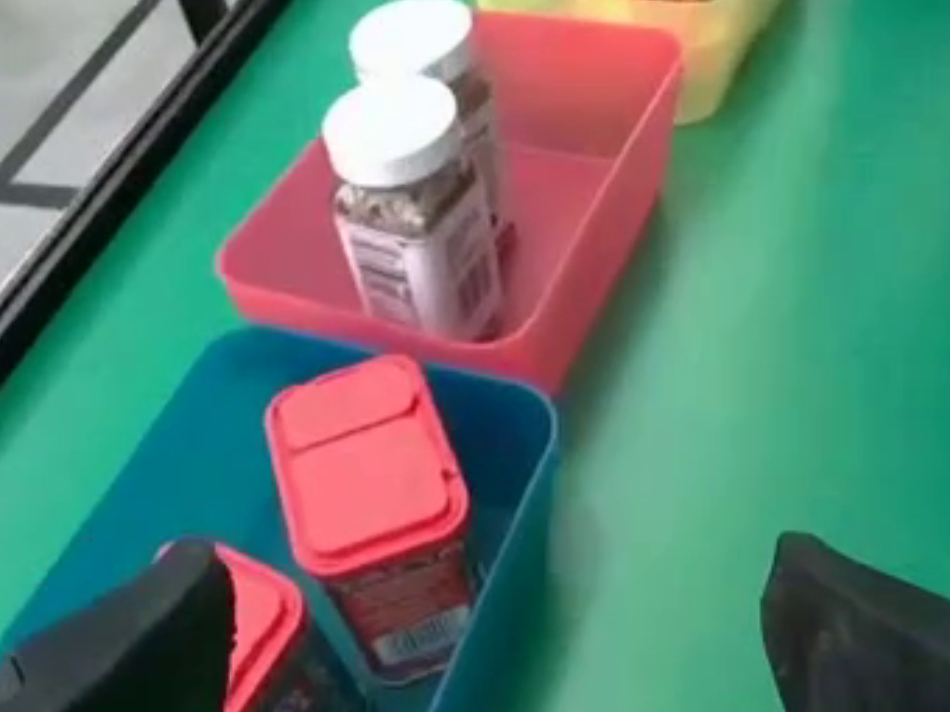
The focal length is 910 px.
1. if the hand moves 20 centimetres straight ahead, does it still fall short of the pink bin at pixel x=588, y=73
Yes.
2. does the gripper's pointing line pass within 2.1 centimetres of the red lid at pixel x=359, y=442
No.
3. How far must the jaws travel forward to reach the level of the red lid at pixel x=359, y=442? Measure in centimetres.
15.0 centimetres.
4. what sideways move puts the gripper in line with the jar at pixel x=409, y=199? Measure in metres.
Left 0.013 metres.
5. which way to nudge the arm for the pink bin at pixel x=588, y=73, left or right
Right.
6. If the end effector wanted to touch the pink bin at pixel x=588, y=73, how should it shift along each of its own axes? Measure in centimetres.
Right 7.0 centimetres, then up 6.8 centimetres, then forward 36.1 centimetres.
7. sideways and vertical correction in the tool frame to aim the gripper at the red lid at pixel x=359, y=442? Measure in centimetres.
Left 2.7 centimetres, then down 3.8 centimetres.
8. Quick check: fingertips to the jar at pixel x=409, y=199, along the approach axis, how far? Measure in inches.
8.7 inches.
